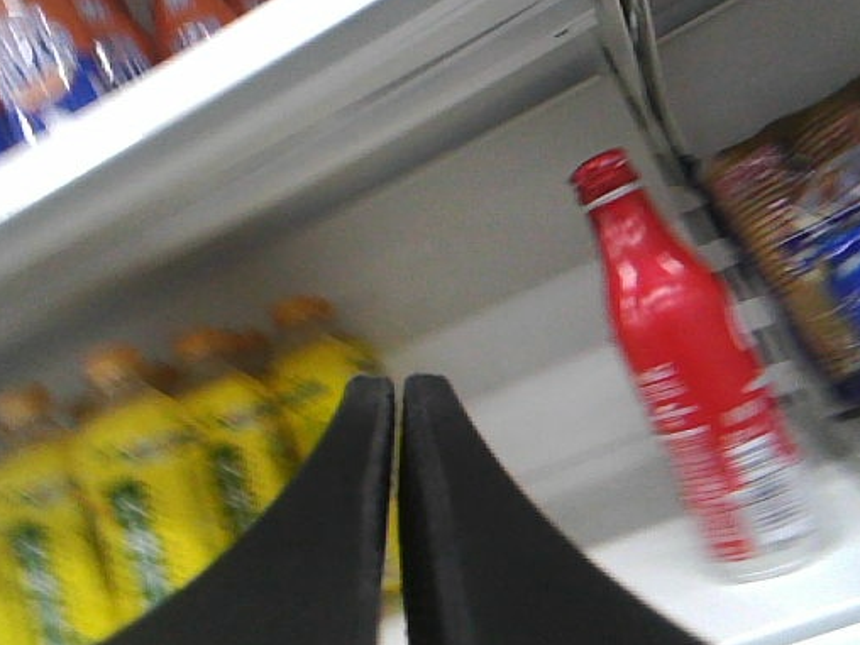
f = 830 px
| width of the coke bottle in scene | 0.051 metres |
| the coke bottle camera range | 0.361 metres |
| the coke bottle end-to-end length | 0.180 metres |
